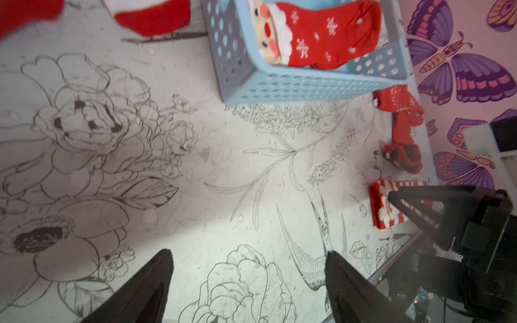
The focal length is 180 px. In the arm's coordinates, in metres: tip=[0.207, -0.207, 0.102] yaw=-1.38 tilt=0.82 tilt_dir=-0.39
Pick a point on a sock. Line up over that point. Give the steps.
Sock: at (151, 17)
Where the gripper would land: (199, 231)
Gap right in the image ≈ -0.058 m
Gap up in the image ≈ 0.187 m
Image right, in the arm's axes = (cos(yaw), sin(yaw)) = (cos(-1.38), sin(-1.38)) = (0.190, -0.982)
Image up, in the arm's axes = (-sin(yaw), cos(yaw)) = (0.982, 0.190)
Move = gap right · image right + gap up · image up = -0.058 · (0.190, -0.982) + 0.187 · (0.982, 0.190) = (0.173, 0.092) m
Goal = tip + move = (0.207, -0.207) + (0.173, 0.092) = (0.380, -0.115) m
Length of the move = √(0.173² + 0.092²) = 0.196 m
Lined up already (within 0.02 m)? 0.196 ≥ 0.02, so no
